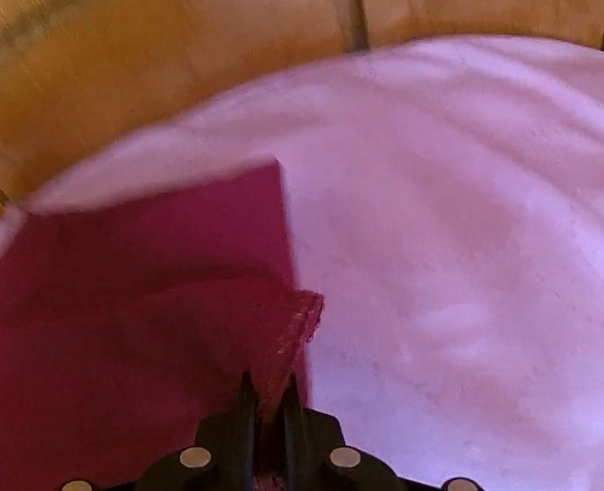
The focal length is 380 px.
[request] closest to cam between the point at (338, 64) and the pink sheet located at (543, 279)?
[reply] pink sheet located at (543, 279)
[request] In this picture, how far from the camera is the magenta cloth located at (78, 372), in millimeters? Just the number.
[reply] 124
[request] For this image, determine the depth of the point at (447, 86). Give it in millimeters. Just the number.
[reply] 271
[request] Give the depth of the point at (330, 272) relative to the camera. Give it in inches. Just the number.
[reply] 7.2
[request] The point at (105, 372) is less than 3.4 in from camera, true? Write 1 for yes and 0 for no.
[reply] 0
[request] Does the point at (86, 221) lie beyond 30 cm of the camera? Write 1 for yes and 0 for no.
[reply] 0
